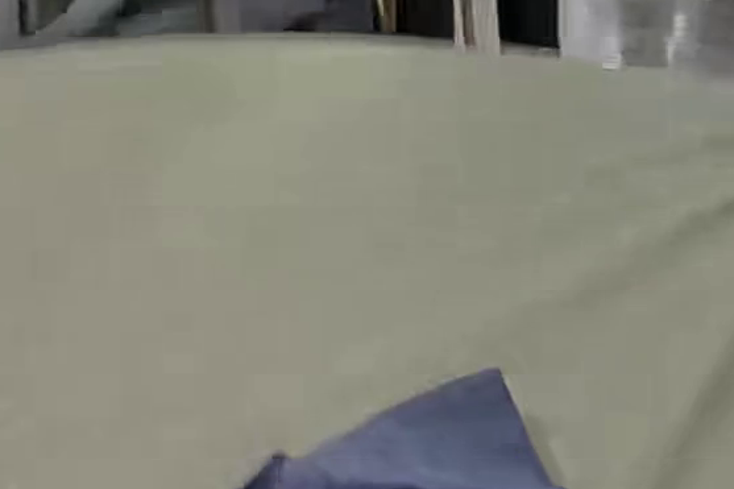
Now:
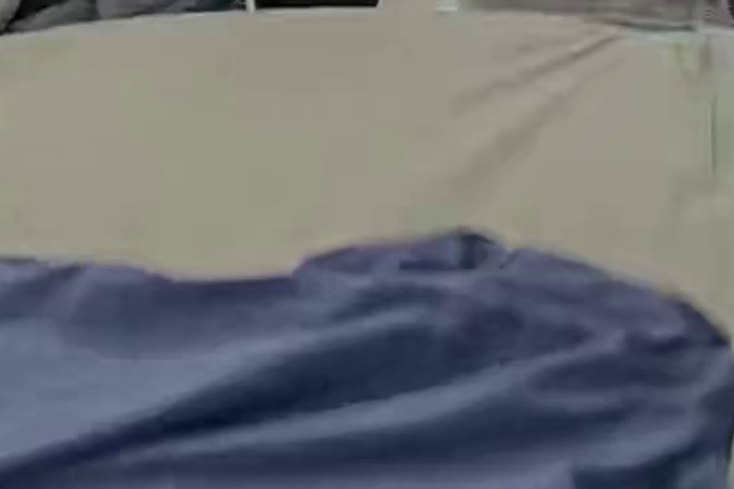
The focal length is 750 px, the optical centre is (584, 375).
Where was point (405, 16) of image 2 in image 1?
[582, 73]
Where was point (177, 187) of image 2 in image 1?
[262, 382]
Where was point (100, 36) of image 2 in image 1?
[210, 61]
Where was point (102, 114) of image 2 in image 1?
[173, 200]
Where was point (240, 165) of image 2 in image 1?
[359, 346]
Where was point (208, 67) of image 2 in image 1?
[321, 134]
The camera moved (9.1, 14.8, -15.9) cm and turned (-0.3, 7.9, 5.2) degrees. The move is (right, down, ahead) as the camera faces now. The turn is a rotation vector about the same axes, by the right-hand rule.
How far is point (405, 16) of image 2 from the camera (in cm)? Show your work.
Match in image 1: (582, 73)
Lens distortion: too large to triangulate
Depth by eye ≈ 82.5 cm
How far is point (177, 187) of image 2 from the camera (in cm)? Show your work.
Match in image 1: (262, 382)
Lens distortion: too large to triangulate
Depth by eye ≈ 46.4 cm
